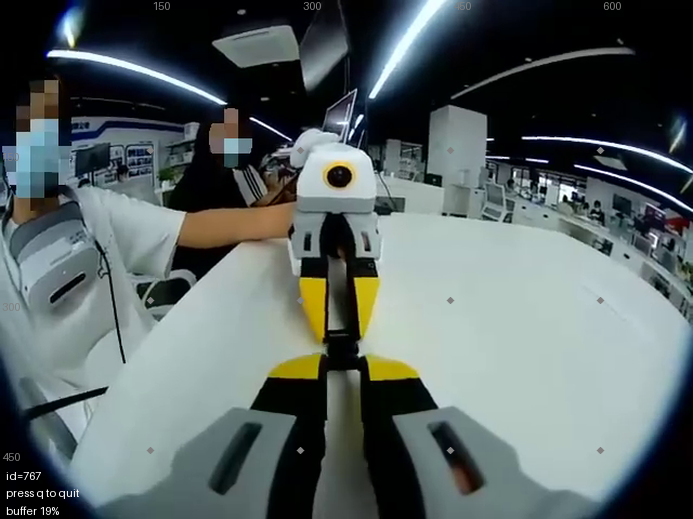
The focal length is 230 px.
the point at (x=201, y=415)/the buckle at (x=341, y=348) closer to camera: the point at (x=201, y=415)
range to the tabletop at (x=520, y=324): 6.3 inches
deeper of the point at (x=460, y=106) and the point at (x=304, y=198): the point at (x=460, y=106)
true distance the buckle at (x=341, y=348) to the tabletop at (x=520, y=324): 6.6 inches
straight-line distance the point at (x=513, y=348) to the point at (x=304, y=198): 8.5 inches
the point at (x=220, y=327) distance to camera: 6.3 inches
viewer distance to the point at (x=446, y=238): 16.3 inches
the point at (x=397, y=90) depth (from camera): 146.2 inches
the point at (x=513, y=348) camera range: 5.3 inches
